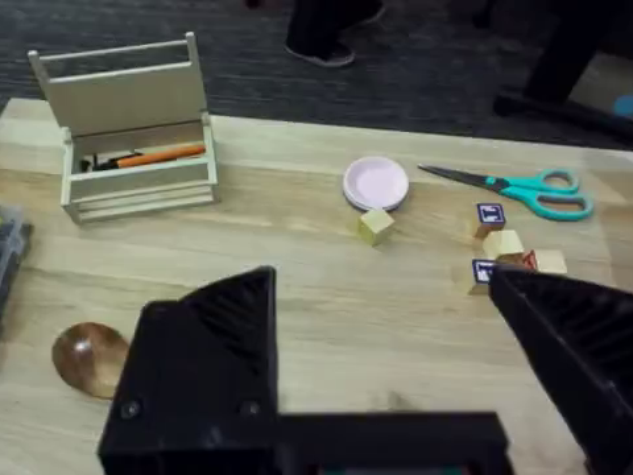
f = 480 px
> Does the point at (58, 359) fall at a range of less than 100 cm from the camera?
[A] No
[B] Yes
B
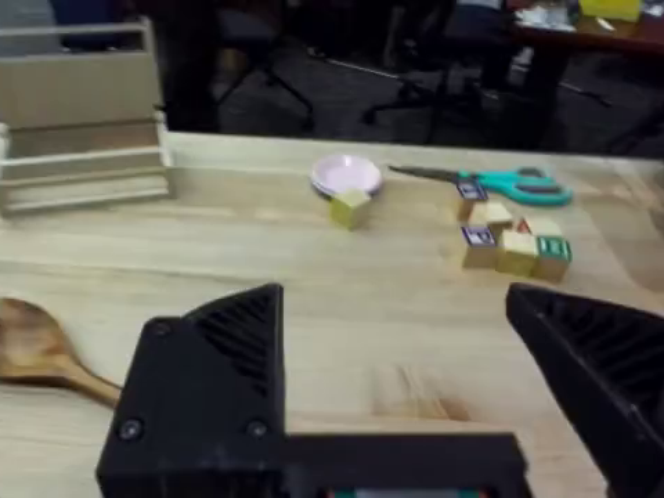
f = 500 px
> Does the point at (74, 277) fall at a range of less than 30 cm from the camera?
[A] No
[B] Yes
A
